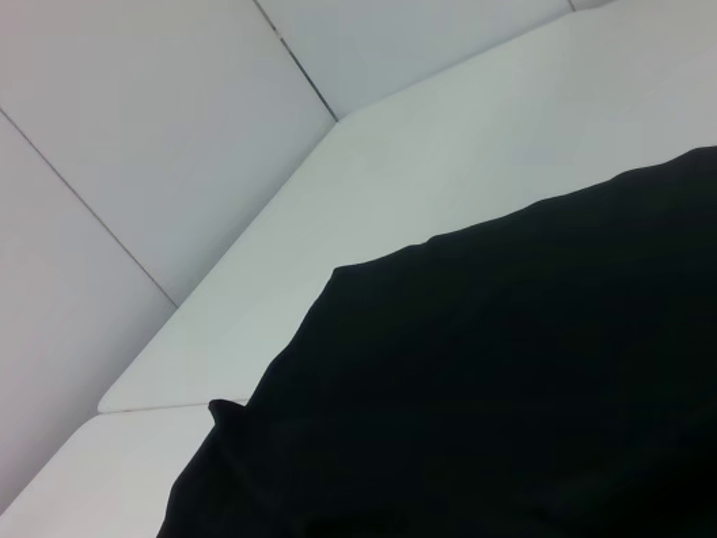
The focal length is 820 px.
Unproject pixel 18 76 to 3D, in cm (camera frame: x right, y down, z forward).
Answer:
(-37.4, -21.2, 91.0)

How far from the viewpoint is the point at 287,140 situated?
1153mm

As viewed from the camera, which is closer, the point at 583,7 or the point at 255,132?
the point at 583,7

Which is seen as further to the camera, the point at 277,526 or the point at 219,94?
the point at 219,94

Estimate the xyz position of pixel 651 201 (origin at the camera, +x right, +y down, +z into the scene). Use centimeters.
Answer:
(19.0, -4.4, 54.2)

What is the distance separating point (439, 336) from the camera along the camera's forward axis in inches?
22.30

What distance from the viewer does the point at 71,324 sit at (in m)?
0.93

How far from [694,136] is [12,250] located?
685mm

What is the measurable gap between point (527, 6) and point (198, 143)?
0.43m

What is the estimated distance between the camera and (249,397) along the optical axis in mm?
670

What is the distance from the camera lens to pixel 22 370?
2.904ft

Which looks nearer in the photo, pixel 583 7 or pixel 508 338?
pixel 508 338

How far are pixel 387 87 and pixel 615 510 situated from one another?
0.85 m

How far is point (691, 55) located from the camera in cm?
69.0

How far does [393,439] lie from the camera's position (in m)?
0.50

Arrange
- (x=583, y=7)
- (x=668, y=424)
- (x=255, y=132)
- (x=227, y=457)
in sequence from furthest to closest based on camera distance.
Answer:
(x=255, y=132)
(x=583, y=7)
(x=227, y=457)
(x=668, y=424)

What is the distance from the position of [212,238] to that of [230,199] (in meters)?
0.06

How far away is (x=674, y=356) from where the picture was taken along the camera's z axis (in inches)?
16.47

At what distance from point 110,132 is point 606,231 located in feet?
2.11

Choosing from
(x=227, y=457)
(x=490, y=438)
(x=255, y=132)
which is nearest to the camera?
(x=490, y=438)

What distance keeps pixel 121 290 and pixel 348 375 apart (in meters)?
0.46

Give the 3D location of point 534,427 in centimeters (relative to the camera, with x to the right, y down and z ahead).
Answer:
(9.3, 8.4, 43.7)

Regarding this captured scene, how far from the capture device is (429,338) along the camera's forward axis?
1.877 feet
